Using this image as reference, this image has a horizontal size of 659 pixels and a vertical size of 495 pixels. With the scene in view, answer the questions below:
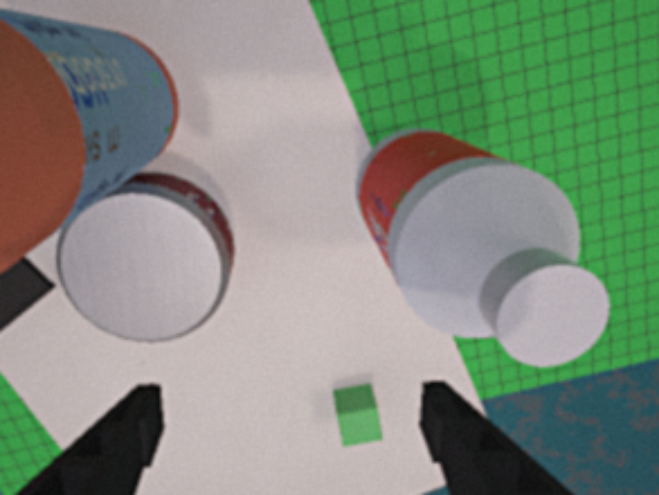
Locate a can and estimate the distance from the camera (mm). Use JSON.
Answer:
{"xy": [147, 259], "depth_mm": 238}

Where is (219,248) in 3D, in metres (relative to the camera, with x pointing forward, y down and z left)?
(0.241, 0.000, 0.054)

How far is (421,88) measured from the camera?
0.257 metres

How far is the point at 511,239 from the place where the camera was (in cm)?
15.0

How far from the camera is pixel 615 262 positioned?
0.990 ft

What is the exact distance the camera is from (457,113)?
10.35 inches

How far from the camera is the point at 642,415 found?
1.418 meters

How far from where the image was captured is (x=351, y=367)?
12.24 inches

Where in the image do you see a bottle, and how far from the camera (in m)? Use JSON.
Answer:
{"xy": [480, 246], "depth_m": 0.153}

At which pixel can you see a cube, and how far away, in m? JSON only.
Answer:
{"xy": [356, 415], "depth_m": 0.293}

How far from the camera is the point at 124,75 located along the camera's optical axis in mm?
172

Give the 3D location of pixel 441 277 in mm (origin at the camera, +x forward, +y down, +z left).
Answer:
(162, 9, -35)

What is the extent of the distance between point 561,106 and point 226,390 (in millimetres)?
249

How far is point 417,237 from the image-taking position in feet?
0.552
